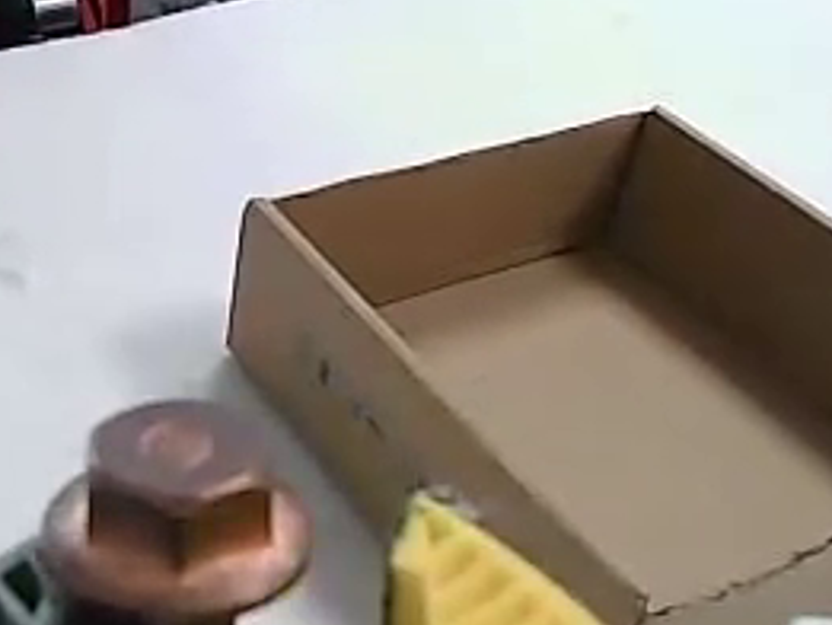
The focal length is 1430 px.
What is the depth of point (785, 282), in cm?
45.7
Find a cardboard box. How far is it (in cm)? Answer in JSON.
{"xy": [683, 393], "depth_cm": 45.4}
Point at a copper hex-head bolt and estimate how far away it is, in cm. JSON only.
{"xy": [173, 527], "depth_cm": 10.8}
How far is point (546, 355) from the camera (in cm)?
46.2
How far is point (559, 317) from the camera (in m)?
0.478
